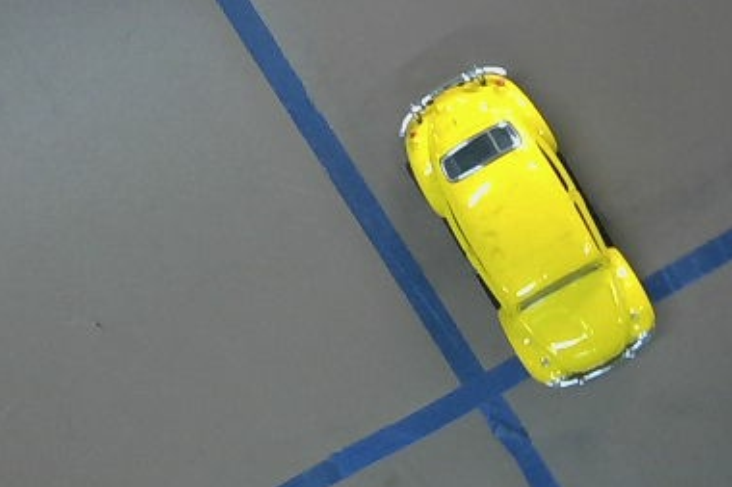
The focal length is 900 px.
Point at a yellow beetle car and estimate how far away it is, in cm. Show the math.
Location: (486, 164)
Edges: (441, 85), (609, 368)
Span in pixels = √((609 − 441)² + (368 − 85)²) = 329 px
Physical span ≈ 11.0 cm
Depth = focal length × physical span / span in pixels = 900 × 11.0 / 329 = 30.1 cm
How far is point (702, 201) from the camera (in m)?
0.311
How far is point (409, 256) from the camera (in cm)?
32.4
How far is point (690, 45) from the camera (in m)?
0.303
